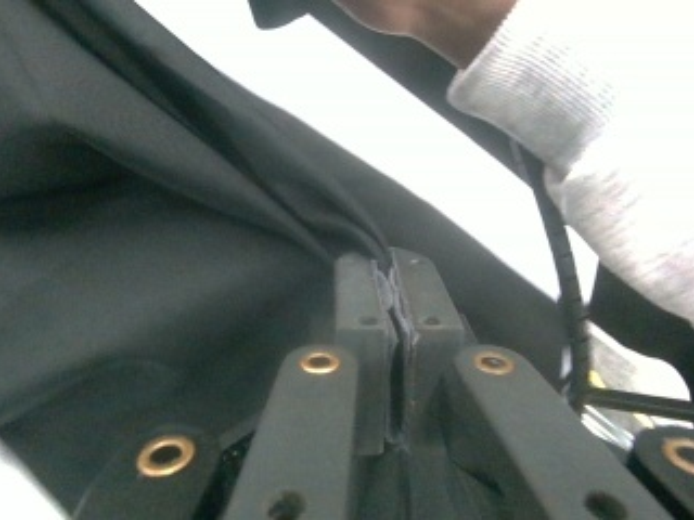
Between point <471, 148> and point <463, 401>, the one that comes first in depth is point <463, 401>.
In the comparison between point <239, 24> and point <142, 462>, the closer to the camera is point <142, 462>.
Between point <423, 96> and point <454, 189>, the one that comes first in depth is point <454, 189>.
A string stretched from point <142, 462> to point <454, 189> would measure 33 centimeters.
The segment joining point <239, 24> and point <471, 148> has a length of 22 centimeters.
